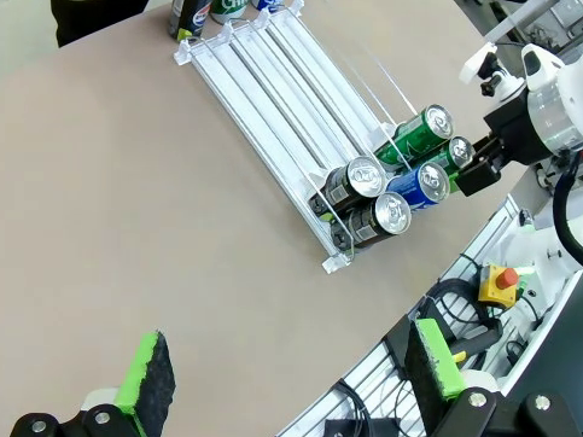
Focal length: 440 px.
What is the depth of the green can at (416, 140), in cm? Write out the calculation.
Real size: about 5.2 cm
Opposite edges: (405, 122), (425, 154)
Apparent size = sqrt((425 - 405)^2 + (154 - 122)^2) = 38 px
Distance from the camera = focal length * real size / apparent size = 440 * 5.2 / 38 = 60.2 cm
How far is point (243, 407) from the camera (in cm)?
50.8
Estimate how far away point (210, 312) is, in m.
0.527
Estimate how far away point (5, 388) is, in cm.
42.5
